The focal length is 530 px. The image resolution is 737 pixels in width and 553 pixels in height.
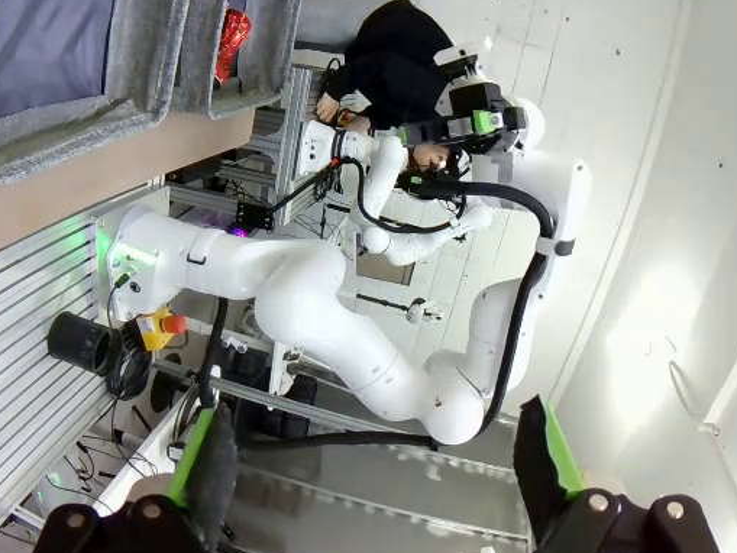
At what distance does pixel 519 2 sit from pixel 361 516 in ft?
11.388

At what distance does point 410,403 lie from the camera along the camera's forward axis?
83.1cm

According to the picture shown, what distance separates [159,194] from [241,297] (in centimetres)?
29.0

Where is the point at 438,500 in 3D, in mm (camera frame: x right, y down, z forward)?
(469, 1472, 3234)

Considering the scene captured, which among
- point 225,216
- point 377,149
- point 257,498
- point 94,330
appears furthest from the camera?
point 257,498

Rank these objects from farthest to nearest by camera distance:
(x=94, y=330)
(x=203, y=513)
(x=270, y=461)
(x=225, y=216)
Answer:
(x=270, y=461)
(x=225, y=216)
(x=94, y=330)
(x=203, y=513)

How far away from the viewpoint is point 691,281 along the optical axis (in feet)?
7.820

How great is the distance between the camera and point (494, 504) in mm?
3274

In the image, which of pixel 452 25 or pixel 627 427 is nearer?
pixel 627 427

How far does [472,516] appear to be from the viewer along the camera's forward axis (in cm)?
316.1

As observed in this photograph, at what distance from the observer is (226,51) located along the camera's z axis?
68.0 cm

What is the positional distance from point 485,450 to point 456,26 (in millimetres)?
2984

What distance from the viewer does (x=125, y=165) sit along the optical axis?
1.959 feet

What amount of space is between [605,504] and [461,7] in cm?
364.1

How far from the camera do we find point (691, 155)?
2628 millimetres

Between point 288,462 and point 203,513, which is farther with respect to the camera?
point 288,462

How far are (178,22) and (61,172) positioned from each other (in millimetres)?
203

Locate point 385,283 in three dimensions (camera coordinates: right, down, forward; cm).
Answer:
(11.5, 4.3, 345.1)

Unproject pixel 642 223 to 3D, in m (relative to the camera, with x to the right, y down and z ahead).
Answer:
(1.837, -0.355, 3.187)

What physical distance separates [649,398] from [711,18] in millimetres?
2330

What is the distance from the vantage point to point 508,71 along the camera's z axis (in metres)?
3.252

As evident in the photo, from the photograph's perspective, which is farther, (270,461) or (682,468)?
(270,461)

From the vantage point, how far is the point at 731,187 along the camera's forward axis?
213.8cm
